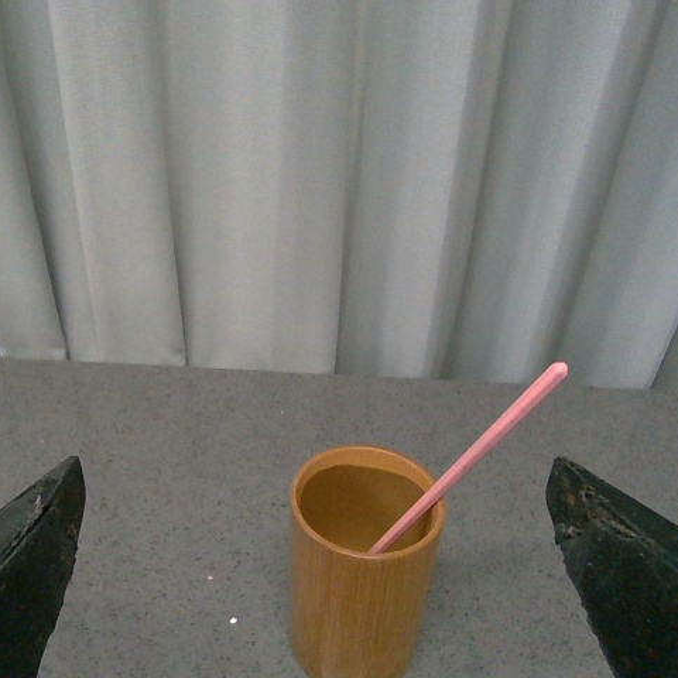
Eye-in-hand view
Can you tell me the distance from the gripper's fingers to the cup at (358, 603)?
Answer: 0.229 m
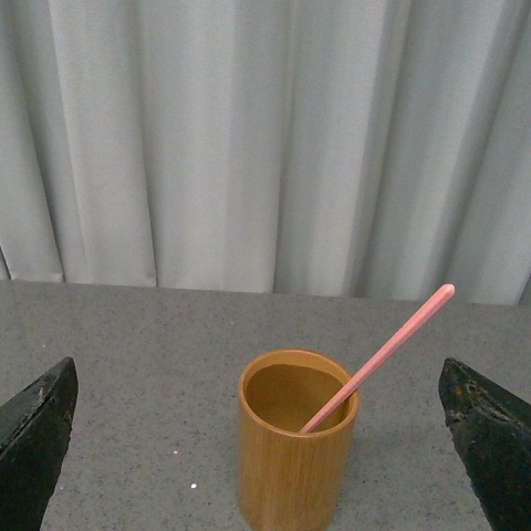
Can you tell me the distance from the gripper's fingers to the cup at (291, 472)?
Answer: 0.230 m
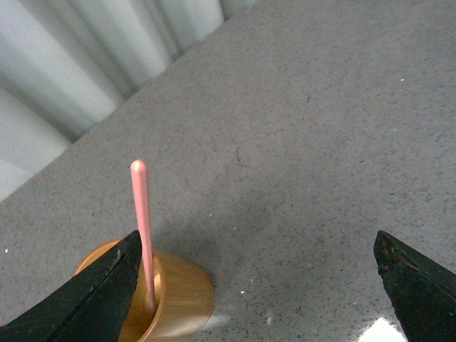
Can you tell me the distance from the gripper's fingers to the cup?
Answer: 0.150 m
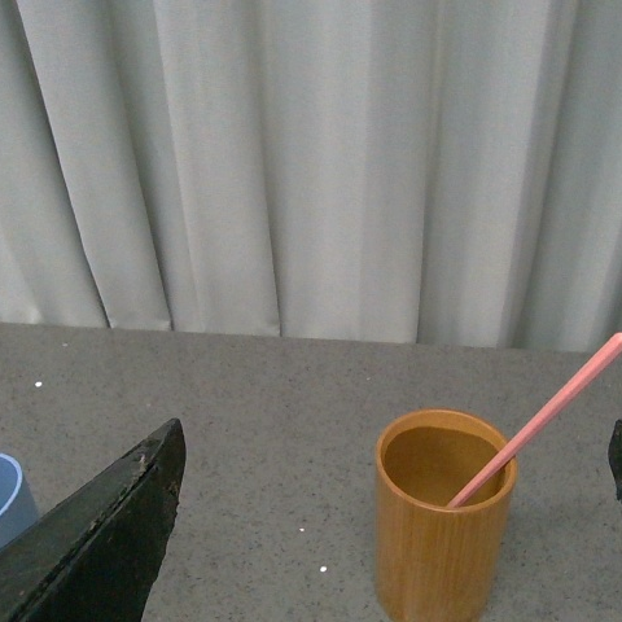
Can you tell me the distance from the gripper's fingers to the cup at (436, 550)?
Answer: 0.227 m
